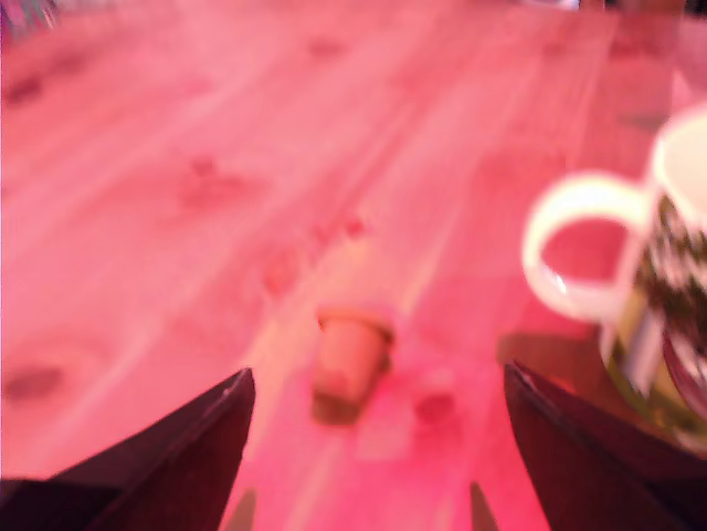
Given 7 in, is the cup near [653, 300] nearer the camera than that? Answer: yes
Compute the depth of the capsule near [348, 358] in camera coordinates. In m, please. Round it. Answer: 0.17 m
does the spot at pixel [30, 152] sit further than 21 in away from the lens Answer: no
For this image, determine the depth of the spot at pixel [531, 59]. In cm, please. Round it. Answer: 37 cm
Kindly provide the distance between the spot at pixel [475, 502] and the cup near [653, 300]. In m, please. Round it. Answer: 0.08 m
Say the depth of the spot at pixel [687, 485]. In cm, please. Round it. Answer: 6 cm
